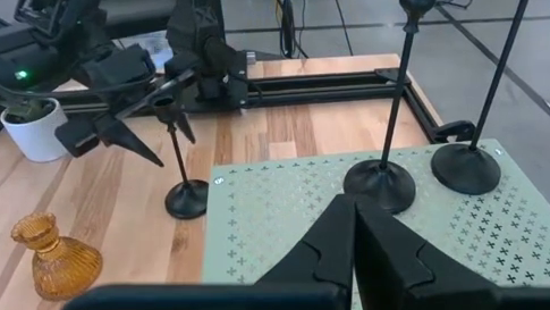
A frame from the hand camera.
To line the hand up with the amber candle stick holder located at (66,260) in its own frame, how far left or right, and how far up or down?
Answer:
left 11.3 in / down 7.9 in
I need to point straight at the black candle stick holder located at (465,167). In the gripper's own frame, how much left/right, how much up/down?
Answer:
right 5.2 in / down 3.5 in
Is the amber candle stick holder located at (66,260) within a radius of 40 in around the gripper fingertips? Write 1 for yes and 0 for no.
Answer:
1
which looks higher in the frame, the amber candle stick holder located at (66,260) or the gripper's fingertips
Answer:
the gripper's fingertips
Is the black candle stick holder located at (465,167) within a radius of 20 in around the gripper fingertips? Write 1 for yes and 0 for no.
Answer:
1
